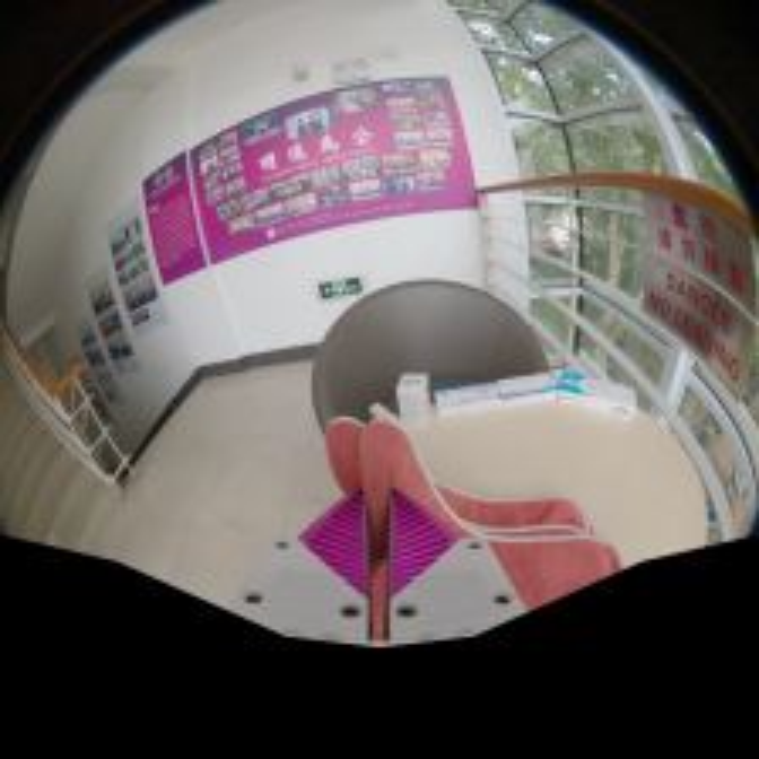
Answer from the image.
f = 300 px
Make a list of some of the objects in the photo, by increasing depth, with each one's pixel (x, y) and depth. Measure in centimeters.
- white box: [581, 391], 42.9 cm
- white box: [415, 387], 45.3 cm
- white box: [537, 387], 47.0 cm
- white box: [455, 401], 48.9 cm
- gray chair: [452, 333], 107.6 cm
- metal railing: [506, 242], 149.4 cm
- purple wall poster: [374, 150], 163.2 cm
- purple wall poster: [167, 194], 170.3 cm
- green exit sign: [350, 286], 225.0 cm

